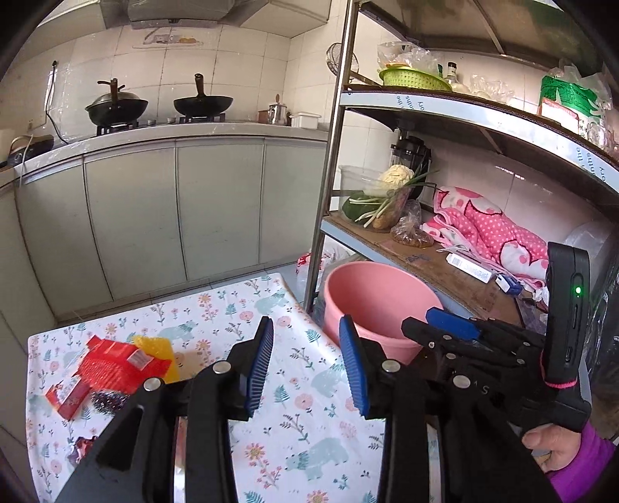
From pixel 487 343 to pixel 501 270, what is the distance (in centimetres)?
52.9

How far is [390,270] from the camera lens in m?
0.484

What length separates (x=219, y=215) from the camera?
1001 mm

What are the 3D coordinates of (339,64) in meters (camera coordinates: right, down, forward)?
(0.092, -0.572, 0.502)

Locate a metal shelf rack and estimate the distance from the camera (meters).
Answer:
[444,271], 0.492 meters

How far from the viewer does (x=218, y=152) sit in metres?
0.858

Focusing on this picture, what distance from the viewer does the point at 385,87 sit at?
43.5cm

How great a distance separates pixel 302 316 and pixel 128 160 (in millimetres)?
853

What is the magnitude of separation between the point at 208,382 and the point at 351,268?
0.424m

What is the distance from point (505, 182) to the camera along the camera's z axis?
1.777ft

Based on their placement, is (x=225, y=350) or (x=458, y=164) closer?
(x=225, y=350)

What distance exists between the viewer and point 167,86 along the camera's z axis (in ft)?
3.002

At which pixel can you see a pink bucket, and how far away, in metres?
(377, 296), 0.514 metres

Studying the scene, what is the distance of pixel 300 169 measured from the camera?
1.135 metres

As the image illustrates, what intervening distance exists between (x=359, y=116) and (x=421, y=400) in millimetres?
1192

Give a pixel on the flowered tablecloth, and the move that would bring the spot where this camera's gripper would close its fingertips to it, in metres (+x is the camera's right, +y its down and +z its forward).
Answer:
(309, 417), offset (0.002, 0.142, 0.103)

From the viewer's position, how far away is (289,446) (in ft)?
0.653

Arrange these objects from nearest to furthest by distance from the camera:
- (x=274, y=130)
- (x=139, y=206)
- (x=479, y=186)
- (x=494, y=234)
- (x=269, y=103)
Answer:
(x=494, y=234) → (x=479, y=186) → (x=139, y=206) → (x=274, y=130) → (x=269, y=103)

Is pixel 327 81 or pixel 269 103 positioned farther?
pixel 269 103

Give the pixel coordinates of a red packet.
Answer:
(112, 361)

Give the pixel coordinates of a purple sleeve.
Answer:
(587, 466)

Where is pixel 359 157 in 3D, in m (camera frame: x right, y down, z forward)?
(0.245, -0.503, 1.033)
